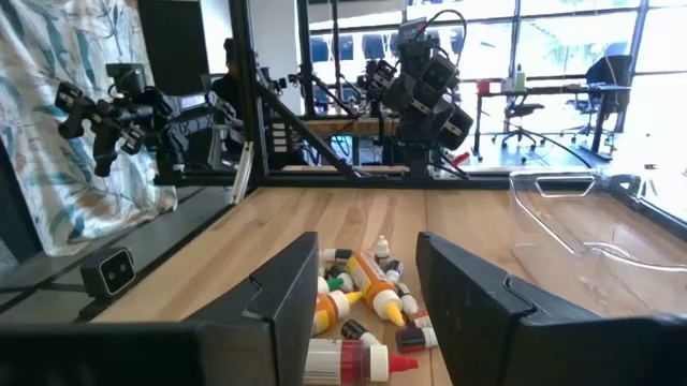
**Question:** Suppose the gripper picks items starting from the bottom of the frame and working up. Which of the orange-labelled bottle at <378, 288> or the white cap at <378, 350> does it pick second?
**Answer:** The orange-labelled bottle.

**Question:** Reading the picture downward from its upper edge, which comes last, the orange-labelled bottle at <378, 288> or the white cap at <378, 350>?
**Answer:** The white cap.

